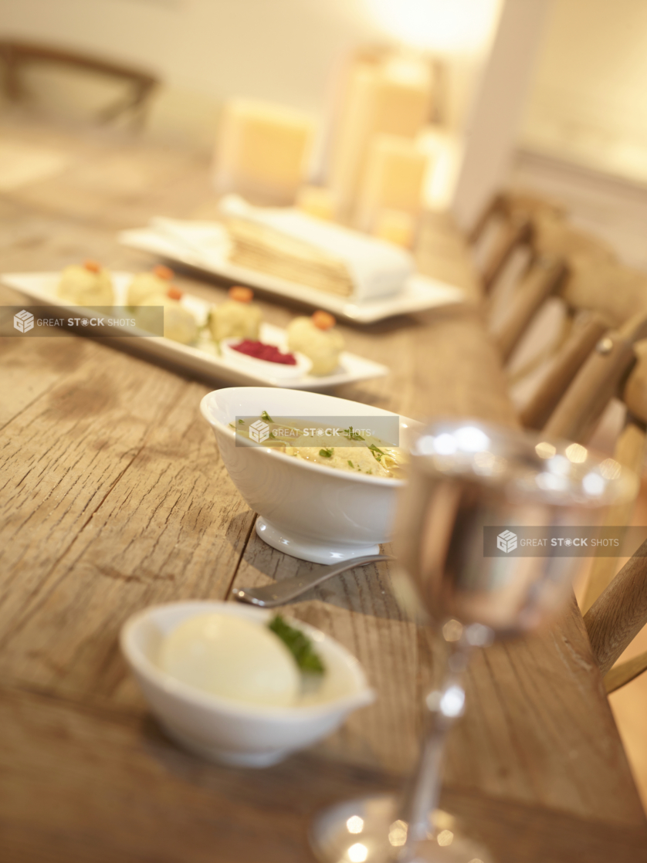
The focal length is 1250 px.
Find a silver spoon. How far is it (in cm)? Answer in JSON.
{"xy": [300, 583], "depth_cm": 63.0}
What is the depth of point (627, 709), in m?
1.454
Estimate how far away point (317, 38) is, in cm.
238.3
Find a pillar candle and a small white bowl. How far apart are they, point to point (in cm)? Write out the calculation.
Pillar candle: at (376, 113), depth ≈ 178.5 cm
Small white bowl: at (230, 715), depth ≈ 52.0 cm
Difference in the image plane ≈ 58.3 cm
Depth difference = 178.5 − 52.0 = 126.5 cm
Straight-line distance = √(difference in the image plane² + depth difference²) = √(58.3² + 126.5²) = 139.3 cm
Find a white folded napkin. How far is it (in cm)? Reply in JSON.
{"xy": [331, 247], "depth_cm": 109.7}
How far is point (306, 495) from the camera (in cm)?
63.8
